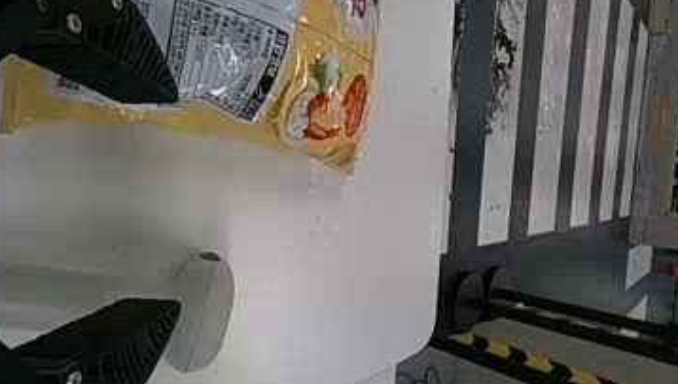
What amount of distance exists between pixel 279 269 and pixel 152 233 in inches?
4.47

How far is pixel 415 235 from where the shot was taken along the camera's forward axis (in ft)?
1.590

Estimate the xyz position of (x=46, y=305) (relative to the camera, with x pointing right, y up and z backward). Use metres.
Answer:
(-0.167, -0.065, -0.224)

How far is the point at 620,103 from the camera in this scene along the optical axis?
4379 millimetres

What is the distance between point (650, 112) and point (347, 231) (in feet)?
21.267

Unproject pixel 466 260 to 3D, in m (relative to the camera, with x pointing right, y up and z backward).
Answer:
(0.678, -0.365, -2.214)

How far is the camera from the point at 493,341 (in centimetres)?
214.5

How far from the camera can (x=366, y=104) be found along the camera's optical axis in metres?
0.321

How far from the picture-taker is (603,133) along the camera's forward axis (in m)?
3.994

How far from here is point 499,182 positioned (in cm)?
241.8

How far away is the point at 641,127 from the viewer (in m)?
5.226

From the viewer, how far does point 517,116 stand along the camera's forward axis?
254.7cm

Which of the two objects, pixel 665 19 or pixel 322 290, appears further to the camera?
pixel 665 19

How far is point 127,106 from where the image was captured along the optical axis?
203mm

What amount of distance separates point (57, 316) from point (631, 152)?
19.771 feet

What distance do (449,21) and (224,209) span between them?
1.209 ft

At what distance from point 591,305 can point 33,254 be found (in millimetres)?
5023

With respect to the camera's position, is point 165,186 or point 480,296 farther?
point 480,296

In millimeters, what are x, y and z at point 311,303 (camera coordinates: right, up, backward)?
(-26, -102, -374)

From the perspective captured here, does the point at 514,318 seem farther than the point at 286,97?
Yes

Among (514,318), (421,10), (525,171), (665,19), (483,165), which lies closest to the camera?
(421,10)

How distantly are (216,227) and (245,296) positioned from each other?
0.205ft

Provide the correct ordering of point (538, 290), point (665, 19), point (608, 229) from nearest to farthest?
point (538, 290) → point (608, 229) → point (665, 19)
